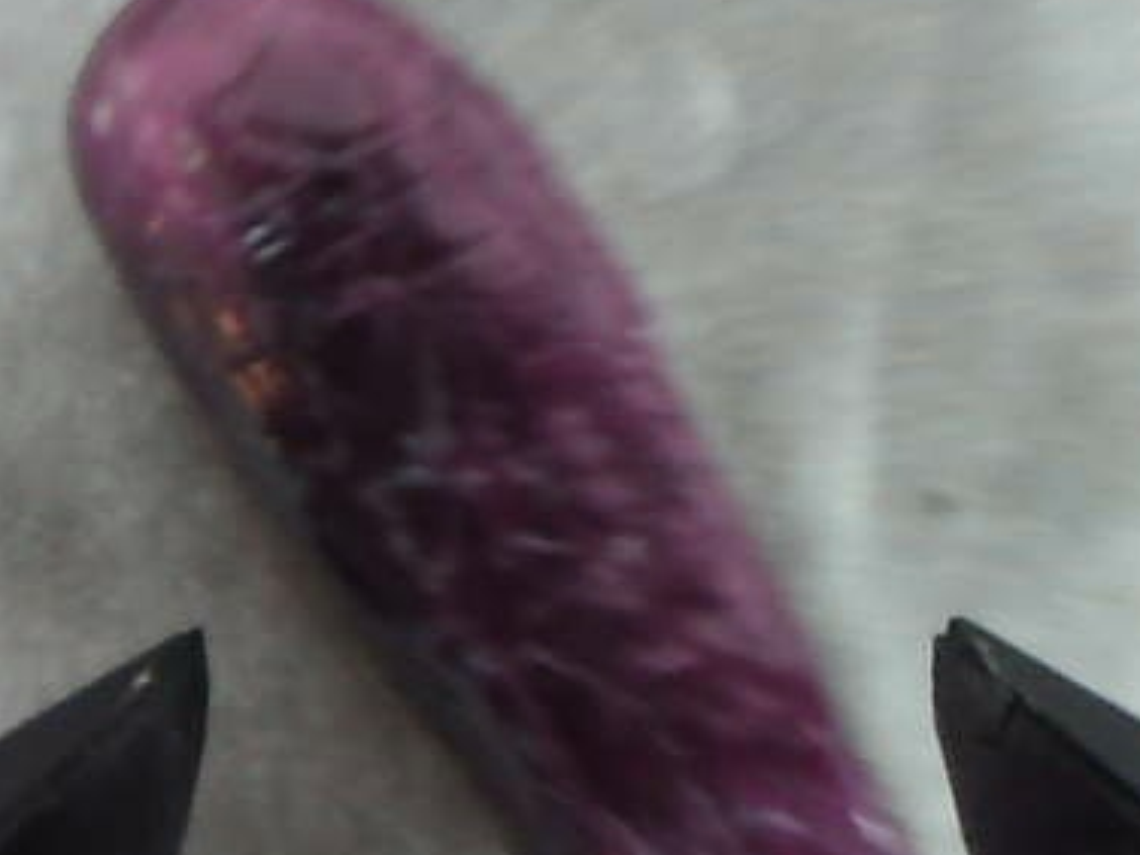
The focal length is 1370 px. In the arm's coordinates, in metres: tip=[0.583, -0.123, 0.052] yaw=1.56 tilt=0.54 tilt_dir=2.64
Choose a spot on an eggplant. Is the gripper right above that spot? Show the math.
Eggplant: pixel (492, 544)
Spot straight below the gripper: (573, 672)
Gap right in the image ≈ -0.008 m
Gap up in the image ≈ 0.012 m
Image right, in the arm's axes = (cos(yaw), sin(yaw)) = (cos(1.56), sin(1.56)) = (0.011, 1.000)
Image up, in the arm's axes = (-sin(yaw), cos(yaw)) = (-1.000, 0.011)
Move = gap right × image right + gap up × image up = -0.008 × (0.011, 1.000) + 0.012 × (-1.000, 0.011) = (-0.012, -0.008) m
Target = tip + move = (0.583, -0.123) + (-0.012, -0.008) = (0.571, -0.131) m
Distance to move = √((-0.012)² + (-0.008)²) = 0.014 m
Lined up (within 0.02 m)? 0.014 < 0.02, so yes
